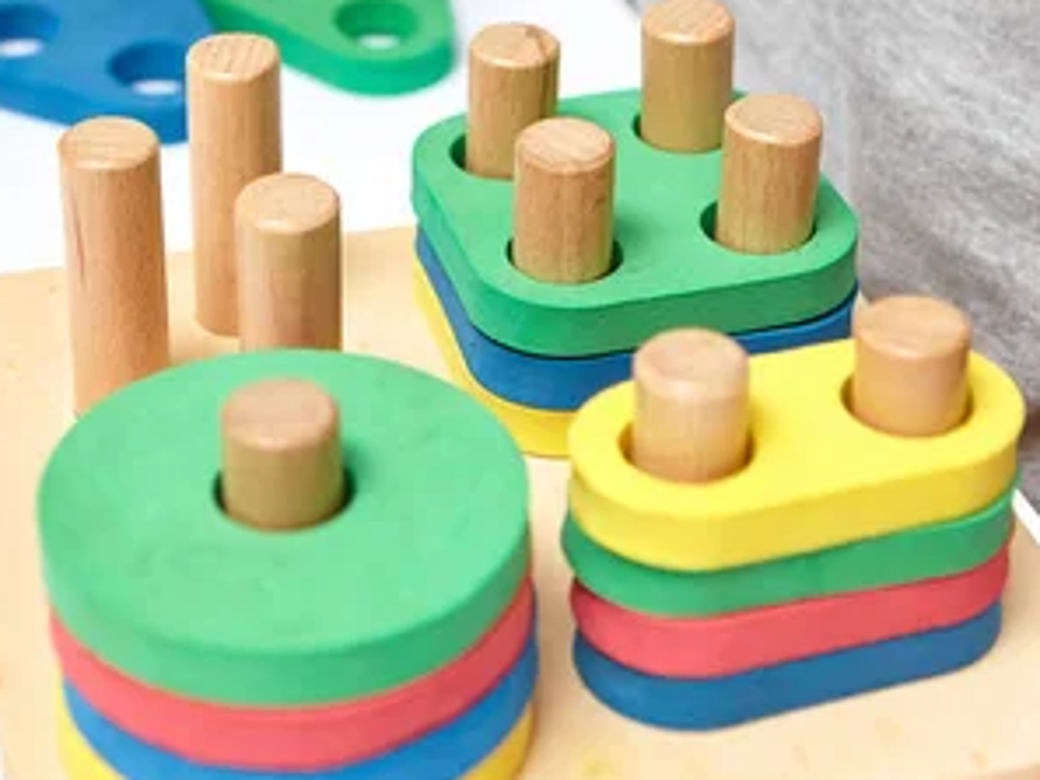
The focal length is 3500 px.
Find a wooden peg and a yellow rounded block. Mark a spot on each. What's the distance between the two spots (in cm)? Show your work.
Wooden peg: at (113, 257), depth ≈ 47.5 cm
Yellow rounded block: at (793, 470), depth ≈ 43.1 cm
Difference across the image ≈ 9.2 cm
Depth difference = 47.5 - 43.1 = 4.4 cm
Straight-line distance = √(difference across the image² + depth difference²) = √(9.2² + 4.4²) = 10.2 cm
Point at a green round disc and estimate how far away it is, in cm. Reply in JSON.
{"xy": [281, 582], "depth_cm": 40.9}
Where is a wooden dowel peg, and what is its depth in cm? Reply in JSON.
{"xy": [229, 155], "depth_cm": 50.0}
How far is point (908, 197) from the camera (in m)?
0.62
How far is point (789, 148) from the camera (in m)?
0.47
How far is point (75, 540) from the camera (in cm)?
41.4
